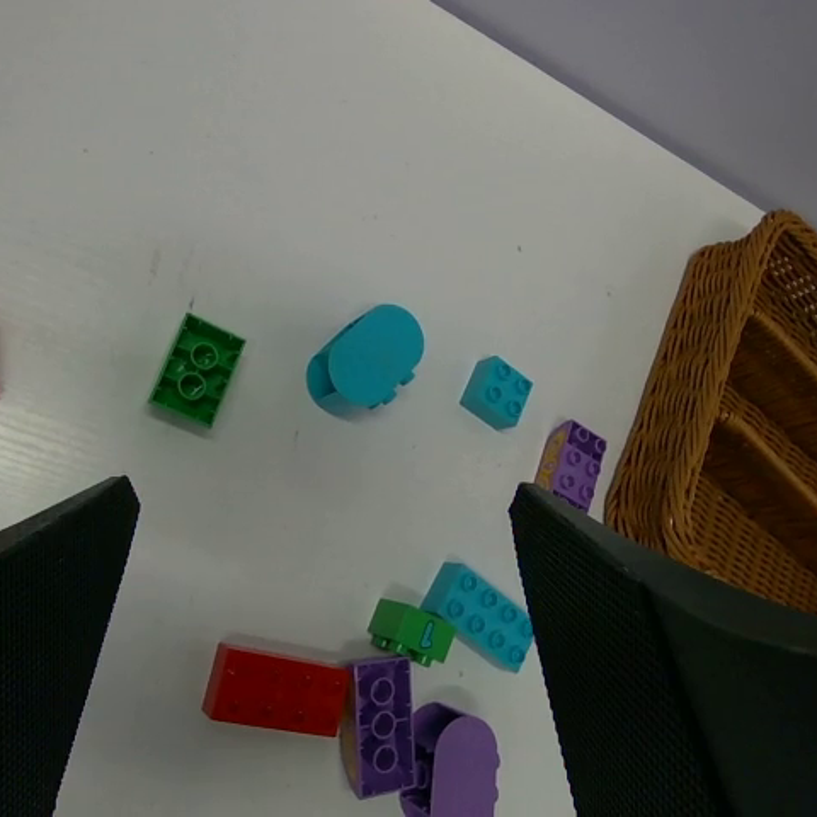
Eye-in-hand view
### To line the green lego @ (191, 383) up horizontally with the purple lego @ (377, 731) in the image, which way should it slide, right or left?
Right.

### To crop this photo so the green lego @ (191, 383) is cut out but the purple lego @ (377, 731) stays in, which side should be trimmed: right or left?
Left.

